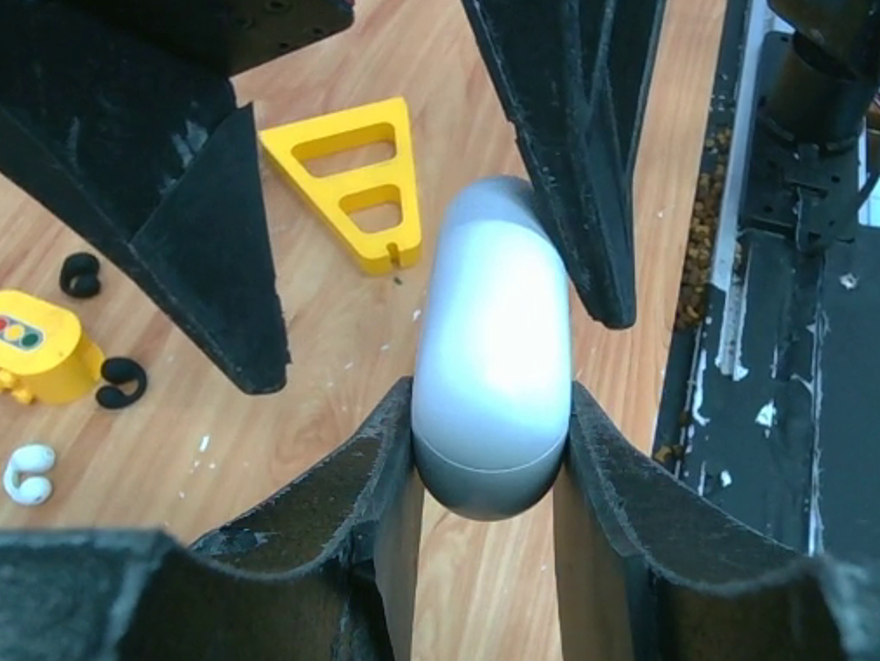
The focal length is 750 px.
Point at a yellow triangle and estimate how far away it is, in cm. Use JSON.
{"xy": [357, 193], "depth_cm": 44.4}
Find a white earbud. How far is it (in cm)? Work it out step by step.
Location: (26, 474)
Edge pixels: (25, 505), (31, 445)
Size in the image = √((31 - 25)² + (505 - 445)²) = 60 px
Physical size ≈ 2.7 cm
Distance = focal length × physical size / size in the image = 750 × 2.7 / 60 = 33.8 cm
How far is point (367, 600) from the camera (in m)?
0.072
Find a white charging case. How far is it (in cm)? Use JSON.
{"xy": [496, 315], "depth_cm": 11.8}
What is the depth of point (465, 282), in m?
0.124
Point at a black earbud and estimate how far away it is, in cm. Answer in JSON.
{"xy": [119, 383], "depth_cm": 37.7}
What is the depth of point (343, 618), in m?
0.060
